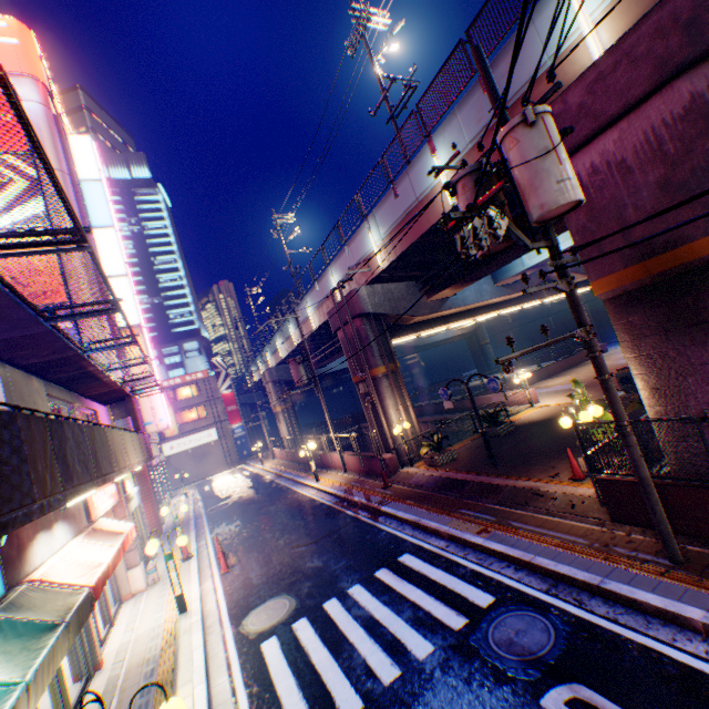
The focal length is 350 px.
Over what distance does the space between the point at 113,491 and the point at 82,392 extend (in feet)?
11.9

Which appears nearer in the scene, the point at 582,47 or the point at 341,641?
the point at 341,641

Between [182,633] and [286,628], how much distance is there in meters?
2.98

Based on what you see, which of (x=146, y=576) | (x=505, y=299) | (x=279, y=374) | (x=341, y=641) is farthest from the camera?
(x=279, y=374)

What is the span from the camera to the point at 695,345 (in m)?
7.00

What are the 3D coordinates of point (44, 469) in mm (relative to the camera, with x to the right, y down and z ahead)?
(-3811, 1411, 4363)

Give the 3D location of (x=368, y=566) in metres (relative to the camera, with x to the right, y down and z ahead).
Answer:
(0.37, 5.72, 9.56)

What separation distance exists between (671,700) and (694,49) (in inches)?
379

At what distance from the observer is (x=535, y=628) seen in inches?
230

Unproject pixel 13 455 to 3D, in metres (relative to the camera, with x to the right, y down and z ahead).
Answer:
(-3.55, 1.06, 3.70)

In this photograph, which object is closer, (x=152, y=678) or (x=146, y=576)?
(x=152, y=678)

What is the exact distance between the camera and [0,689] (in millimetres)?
3359

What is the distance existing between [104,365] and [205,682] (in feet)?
27.9

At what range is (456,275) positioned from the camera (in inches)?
683

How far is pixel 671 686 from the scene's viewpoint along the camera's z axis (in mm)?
4359

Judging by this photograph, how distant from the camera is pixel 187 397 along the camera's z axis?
45031mm

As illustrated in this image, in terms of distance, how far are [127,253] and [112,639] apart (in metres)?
77.9

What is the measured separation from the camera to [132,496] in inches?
563

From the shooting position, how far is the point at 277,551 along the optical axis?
41.7 ft

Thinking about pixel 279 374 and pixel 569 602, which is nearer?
pixel 569 602

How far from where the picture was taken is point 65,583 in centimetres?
569

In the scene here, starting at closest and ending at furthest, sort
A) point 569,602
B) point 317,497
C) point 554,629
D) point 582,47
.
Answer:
1. point 554,629
2. point 569,602
3. point 582,47
4. point 317,497

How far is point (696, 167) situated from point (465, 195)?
13.3ft
